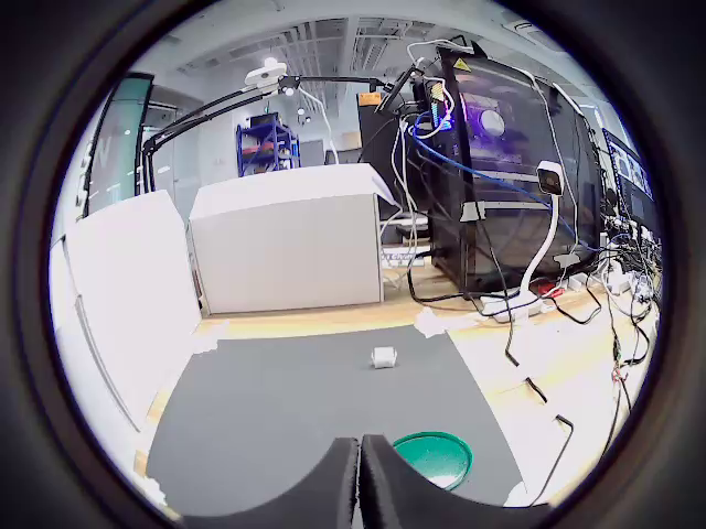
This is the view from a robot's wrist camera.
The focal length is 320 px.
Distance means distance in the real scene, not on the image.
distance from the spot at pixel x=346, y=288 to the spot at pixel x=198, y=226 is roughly 294 mm
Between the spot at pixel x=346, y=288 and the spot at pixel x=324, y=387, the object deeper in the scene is the spot at pixel x=346, y=288.
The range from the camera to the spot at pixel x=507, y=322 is 429 mm.
